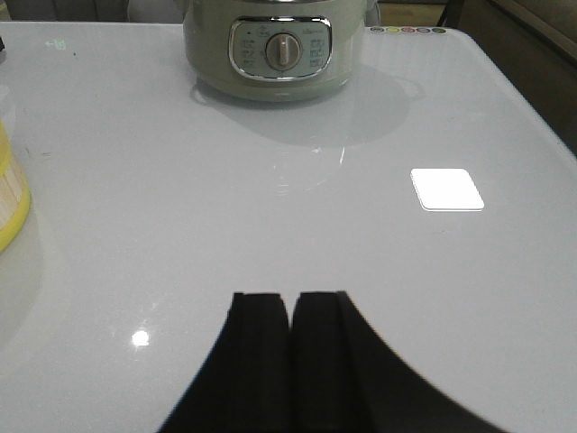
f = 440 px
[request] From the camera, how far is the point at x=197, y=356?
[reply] It's about 323 mm away.
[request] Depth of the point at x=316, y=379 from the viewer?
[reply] About 89 mm.
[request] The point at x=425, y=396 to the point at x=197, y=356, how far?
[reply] Close to 272 mm.
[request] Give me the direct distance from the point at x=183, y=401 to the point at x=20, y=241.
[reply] It comes to 391 mm.
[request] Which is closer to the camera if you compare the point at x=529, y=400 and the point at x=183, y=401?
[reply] The point at x=183, y=401 is closest.
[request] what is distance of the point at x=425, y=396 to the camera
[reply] Roughly 78 mm.
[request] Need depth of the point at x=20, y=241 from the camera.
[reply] Looks like 401 mm.
